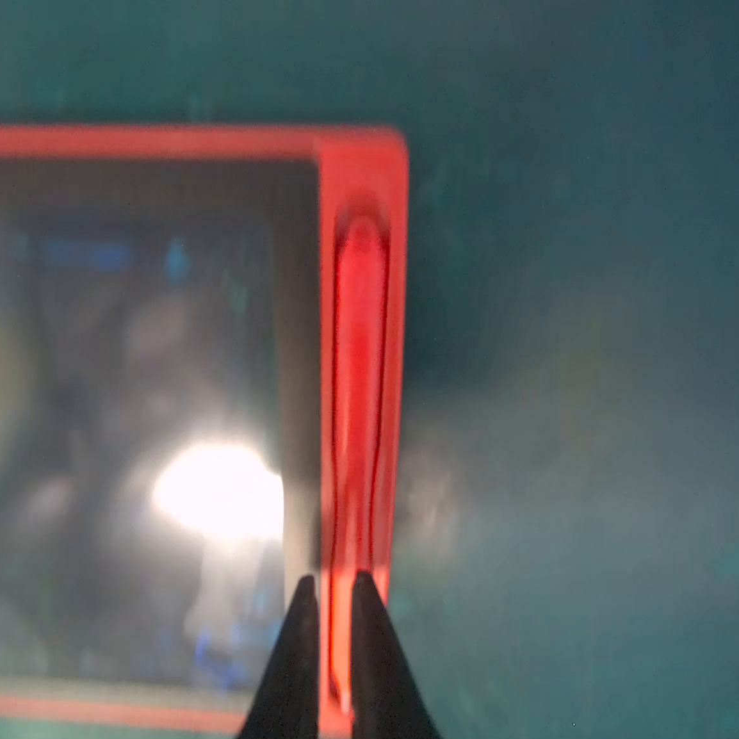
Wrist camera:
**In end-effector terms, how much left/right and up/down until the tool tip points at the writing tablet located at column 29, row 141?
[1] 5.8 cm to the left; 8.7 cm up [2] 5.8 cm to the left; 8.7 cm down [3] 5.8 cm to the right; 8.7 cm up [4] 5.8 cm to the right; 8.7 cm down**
1

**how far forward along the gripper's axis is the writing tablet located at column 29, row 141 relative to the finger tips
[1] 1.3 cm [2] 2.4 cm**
2

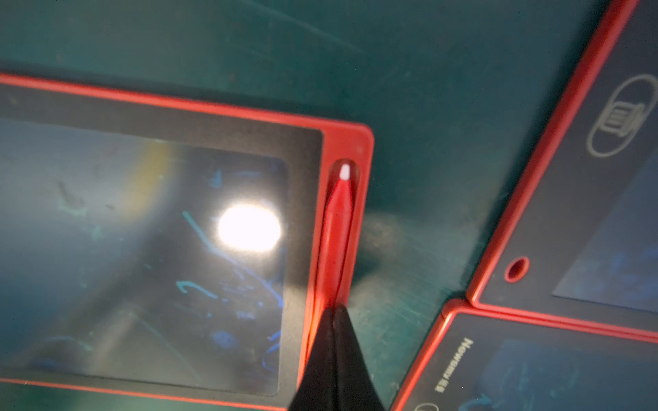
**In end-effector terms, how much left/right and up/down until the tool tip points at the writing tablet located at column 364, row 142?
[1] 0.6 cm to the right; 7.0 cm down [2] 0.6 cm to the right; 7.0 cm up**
2

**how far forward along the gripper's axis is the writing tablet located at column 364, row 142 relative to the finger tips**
0.8 cm

